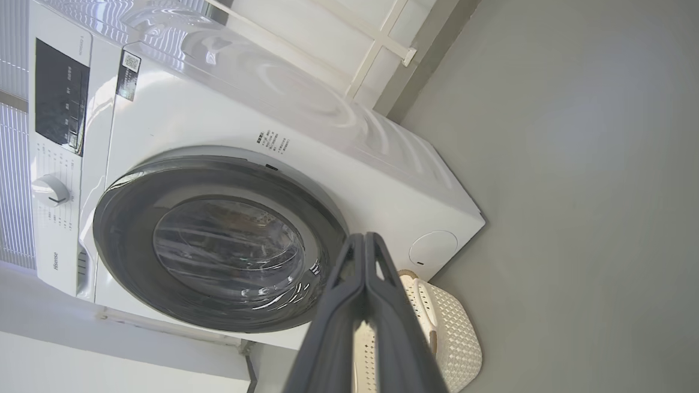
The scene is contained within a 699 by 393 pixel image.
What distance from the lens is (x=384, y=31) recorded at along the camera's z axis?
1.049 metres

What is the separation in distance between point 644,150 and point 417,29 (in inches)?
36.49

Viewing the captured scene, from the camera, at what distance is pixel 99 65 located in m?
0.357

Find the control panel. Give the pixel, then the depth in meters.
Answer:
[57, 105], 0.379 meters

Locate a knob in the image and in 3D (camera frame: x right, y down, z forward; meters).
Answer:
(48, 191), at (-0.446, -0.008, 0.429)

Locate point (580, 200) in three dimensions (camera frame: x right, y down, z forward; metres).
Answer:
(0.362, 0.006, 0.454)

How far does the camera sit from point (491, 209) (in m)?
0.613

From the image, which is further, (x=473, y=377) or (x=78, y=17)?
(x=473, y=377)

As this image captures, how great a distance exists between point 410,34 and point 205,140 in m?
0.982

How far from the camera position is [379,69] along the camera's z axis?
1151mm

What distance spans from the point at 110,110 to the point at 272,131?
0.692 ft

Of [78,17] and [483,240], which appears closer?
[78,17]

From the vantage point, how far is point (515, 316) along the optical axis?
0.485 metres

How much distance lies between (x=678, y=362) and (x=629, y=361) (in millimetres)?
48

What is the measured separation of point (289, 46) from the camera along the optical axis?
3.437 feet

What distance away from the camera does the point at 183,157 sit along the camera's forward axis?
1.290ft

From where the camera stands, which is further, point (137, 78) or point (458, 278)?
point (458, 278)

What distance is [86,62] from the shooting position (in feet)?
1.162

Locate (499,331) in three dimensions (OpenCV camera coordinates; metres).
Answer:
(0.254, 0.229, 0.498)
